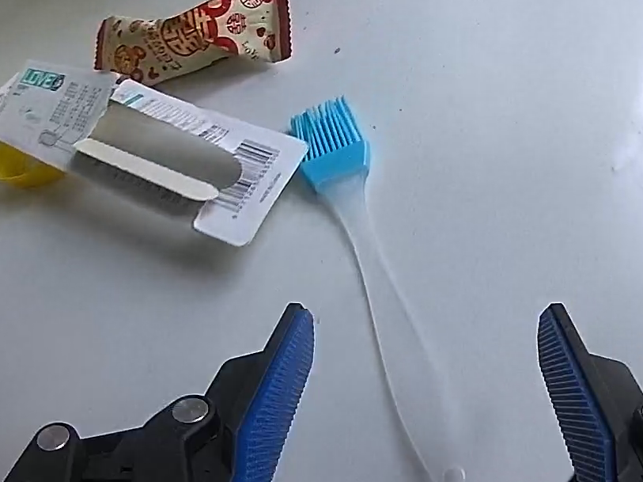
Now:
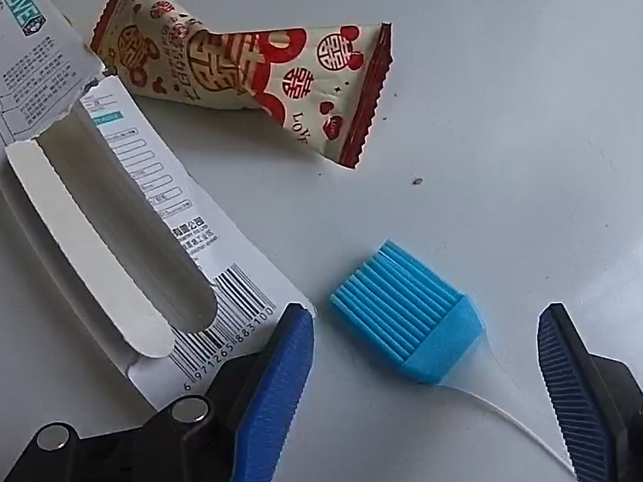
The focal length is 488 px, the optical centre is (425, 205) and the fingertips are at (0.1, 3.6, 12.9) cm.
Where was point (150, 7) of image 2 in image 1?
[128, 27]
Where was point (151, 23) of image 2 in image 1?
[133, 35]
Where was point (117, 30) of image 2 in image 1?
[111, 55]
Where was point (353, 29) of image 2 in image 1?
out of view
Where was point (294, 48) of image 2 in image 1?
[225, 4]
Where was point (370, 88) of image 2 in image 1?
[282, 8]
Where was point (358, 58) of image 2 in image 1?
out of view
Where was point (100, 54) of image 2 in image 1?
[110, 72]
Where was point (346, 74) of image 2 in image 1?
[264, 7]
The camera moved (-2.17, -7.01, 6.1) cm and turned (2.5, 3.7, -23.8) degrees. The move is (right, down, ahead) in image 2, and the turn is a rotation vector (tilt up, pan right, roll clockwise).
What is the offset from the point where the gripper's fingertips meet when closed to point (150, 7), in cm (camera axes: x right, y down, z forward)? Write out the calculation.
Same point in image 1: (128, 27)
Lens distortion: too large to triangulate
Depth ≈ 13.8 cm
Right of the camera ≈ -9.4 cm
Down from the camera ≈ -6.8 cm
From the fingertips = (right, down, depth) - fingertips = (-9.4, -6.8, 13.8) - (0.1, 3.6, 12.9) = (-9.5, -10.4, 0.9) cm
Between the fingers? no
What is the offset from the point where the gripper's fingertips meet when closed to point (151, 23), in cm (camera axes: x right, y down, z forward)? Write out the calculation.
Same point in image 1: (133, 35)
Lens distortion: too large to triangulate
Depth ≈ 13.8 cm
Right of the camera ≈ -9.3 cm
Down from the camera ≈ -6.2 cm
From the fingertips = (right, down, depth) - fingertips = (-9.3, -6.2, 13.8) - (0.1, 3.6, 12.9) = (-9.4, -9.8, 0.9) cm
Between the fingers? no
